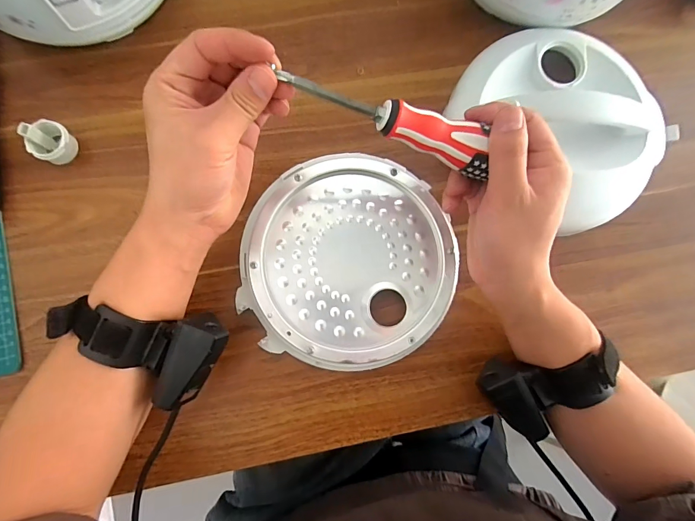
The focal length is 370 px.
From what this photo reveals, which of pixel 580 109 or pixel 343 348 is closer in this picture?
pixel 343 348

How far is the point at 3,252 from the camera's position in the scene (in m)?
0.330

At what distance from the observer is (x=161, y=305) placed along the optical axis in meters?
0.262

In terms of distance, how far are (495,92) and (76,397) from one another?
0.423 m

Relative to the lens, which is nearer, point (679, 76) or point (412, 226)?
point (412, 226)

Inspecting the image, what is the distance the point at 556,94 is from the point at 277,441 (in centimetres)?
41.8

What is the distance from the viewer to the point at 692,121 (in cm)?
41.0

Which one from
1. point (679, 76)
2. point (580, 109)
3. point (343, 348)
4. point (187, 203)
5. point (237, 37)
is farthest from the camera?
point (679, 76)

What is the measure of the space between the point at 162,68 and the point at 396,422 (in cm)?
32.5

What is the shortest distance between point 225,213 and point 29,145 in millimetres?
215

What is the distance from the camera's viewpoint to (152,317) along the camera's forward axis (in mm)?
259

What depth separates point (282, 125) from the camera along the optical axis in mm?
366

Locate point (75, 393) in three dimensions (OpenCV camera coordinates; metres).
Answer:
(-0.182, 0.089, 0.242)

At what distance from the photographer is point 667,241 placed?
38.7 centimetres

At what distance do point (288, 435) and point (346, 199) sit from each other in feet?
0.717

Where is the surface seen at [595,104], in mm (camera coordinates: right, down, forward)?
(246, -155, 372)

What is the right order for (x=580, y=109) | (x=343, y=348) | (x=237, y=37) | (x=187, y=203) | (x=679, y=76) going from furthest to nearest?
(x=679, y=76) → (x=580, y=109) → (x=343, y=348) → (x=187, y=203) → (x=237, y=37)

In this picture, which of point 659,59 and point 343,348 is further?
point 659,59

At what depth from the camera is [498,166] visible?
0.819ft

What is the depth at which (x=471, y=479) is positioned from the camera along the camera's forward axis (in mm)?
401

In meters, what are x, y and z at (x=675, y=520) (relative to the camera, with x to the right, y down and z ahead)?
(0.212, 0.168, 0.240)

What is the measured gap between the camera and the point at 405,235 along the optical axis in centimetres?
34.4

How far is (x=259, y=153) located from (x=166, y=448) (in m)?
0.280
